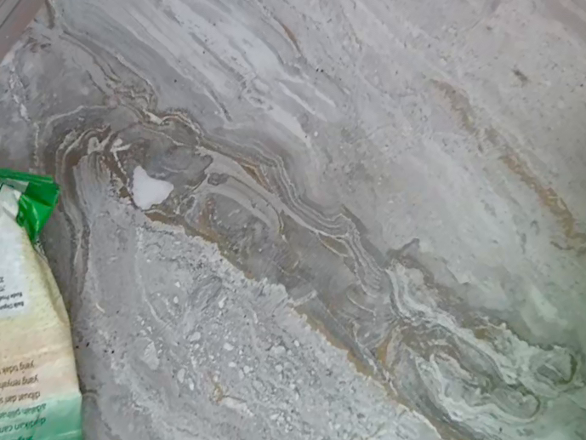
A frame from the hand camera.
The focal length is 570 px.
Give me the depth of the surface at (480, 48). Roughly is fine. 13 in
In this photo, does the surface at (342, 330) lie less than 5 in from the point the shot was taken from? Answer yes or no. No
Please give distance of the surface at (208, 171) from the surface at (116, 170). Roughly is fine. 2 in
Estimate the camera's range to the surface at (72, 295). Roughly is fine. 10 in
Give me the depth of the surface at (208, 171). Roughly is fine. 11 in
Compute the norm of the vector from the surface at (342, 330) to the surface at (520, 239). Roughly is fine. 4 in
